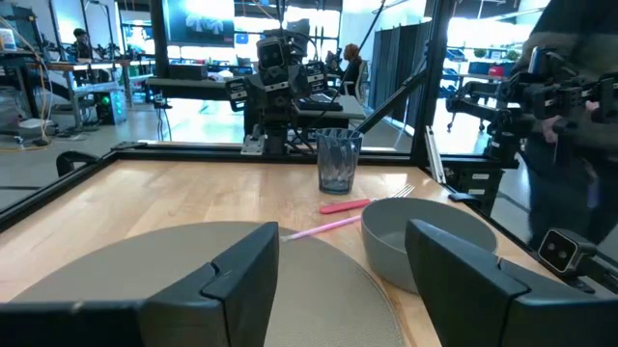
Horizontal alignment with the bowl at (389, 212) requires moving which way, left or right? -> right
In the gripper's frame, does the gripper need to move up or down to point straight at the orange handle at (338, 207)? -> down
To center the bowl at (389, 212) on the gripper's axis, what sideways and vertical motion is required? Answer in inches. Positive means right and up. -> (4.1, -6.0)
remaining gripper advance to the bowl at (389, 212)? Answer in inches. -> 12.7
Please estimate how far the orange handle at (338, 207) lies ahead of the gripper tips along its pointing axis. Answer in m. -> 0.403
